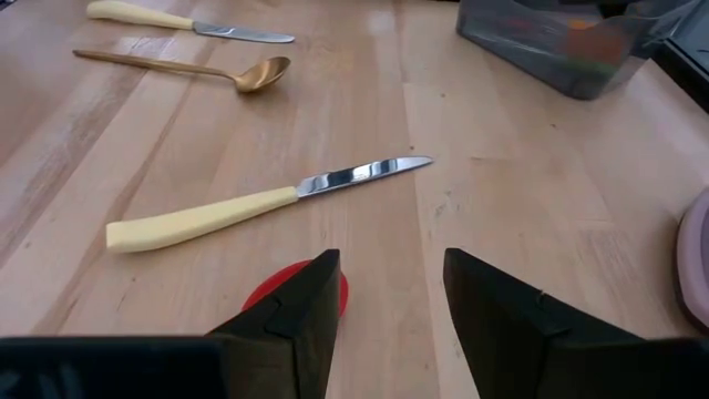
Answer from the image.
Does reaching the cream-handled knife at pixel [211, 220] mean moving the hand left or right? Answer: Left
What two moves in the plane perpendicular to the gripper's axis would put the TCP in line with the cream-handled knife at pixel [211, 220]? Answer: Left by 9.8 cm, down by 2.9 cm
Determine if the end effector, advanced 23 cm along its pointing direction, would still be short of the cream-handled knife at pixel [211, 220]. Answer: Nope
